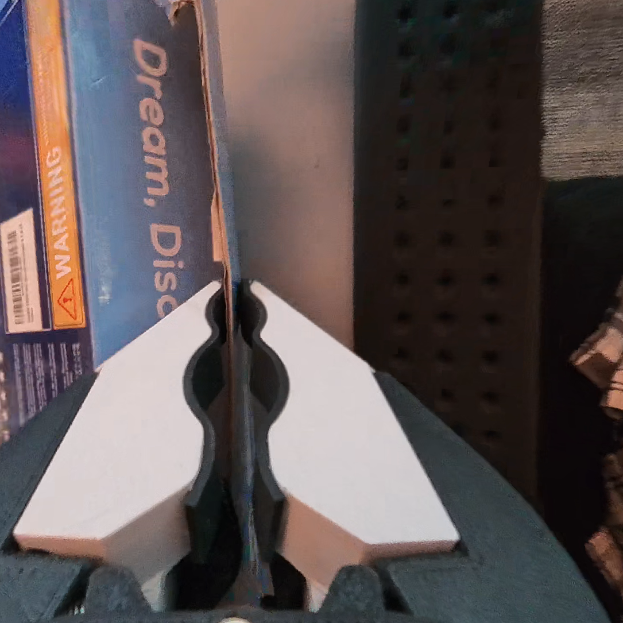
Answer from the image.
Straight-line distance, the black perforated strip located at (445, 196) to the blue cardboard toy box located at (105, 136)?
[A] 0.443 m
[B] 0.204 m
[B]

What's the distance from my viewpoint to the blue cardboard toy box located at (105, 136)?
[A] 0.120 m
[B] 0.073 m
[A]

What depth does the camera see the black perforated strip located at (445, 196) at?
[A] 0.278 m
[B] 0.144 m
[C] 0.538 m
[A]

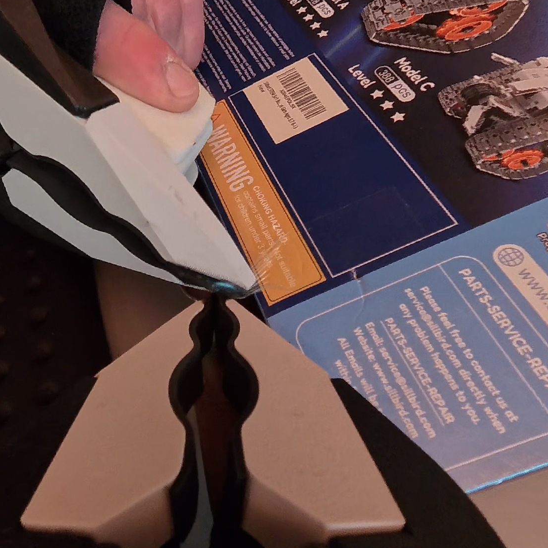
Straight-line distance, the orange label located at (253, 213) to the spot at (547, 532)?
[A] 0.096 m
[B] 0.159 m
[B]

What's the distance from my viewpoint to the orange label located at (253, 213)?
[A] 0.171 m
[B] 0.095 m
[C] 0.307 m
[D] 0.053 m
[A]

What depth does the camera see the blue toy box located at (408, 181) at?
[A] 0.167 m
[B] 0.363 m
[A]

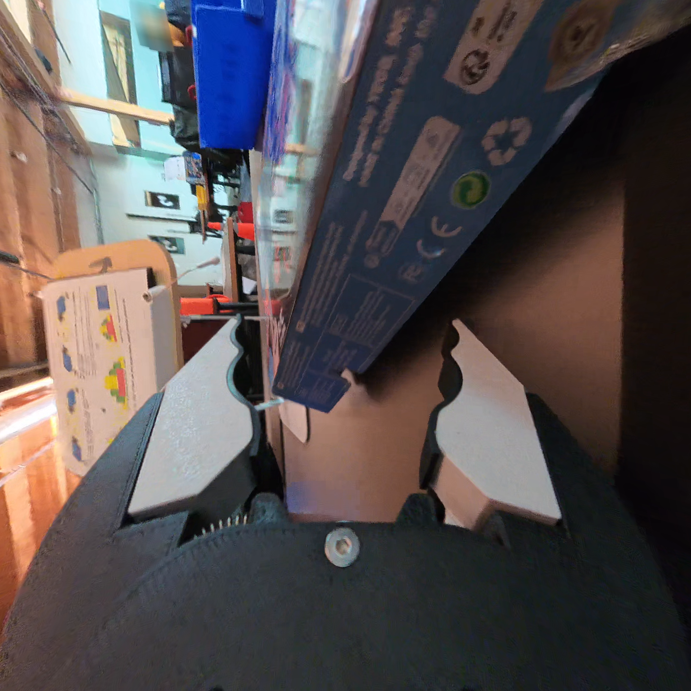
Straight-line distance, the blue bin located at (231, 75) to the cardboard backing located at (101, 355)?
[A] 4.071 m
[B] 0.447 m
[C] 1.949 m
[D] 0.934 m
[B]

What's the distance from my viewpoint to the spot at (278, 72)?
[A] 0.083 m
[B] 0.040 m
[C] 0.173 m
[C]

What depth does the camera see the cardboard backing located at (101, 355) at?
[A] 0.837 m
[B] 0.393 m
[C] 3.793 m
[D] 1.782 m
[B]

